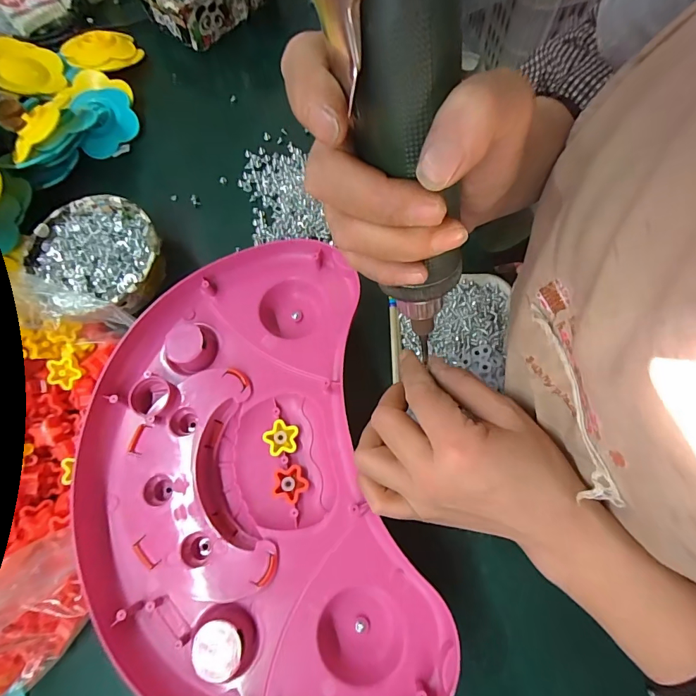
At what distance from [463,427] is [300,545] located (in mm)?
143

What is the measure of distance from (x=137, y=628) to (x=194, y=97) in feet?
1.692

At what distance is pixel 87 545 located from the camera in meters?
0.278

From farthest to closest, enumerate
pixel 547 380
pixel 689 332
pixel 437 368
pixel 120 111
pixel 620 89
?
pixel 120 111 > pixel 437 368 > pixel 547 380 > pixel 620 89 > pixel 689 332

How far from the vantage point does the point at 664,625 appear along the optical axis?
0.208 m

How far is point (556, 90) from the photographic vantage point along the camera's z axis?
0.843ft

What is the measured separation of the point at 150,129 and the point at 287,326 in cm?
29.3

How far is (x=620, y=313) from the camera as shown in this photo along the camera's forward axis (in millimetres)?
162

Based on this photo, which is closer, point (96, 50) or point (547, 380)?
point (547, 380)

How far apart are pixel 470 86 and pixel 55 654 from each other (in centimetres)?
40.2

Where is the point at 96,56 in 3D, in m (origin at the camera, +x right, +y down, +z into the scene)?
(-0.284, -0.330, 0.459)

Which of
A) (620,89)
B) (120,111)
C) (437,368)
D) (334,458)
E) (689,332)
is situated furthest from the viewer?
(120,111)

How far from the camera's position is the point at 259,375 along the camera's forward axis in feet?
1.043

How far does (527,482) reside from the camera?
8.48 inches

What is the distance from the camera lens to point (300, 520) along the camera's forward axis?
0.291 m

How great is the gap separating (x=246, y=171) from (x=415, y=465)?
0.348 metres

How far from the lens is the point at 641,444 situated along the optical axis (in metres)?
0.161

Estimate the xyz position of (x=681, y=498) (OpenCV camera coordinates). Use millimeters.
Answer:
(120, 54, 146)

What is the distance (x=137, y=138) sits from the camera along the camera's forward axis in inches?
17.56

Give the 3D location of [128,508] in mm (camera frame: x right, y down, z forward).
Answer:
(-158, 116, 293)

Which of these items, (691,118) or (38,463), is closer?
(691,118)

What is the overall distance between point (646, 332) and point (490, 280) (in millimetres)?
210
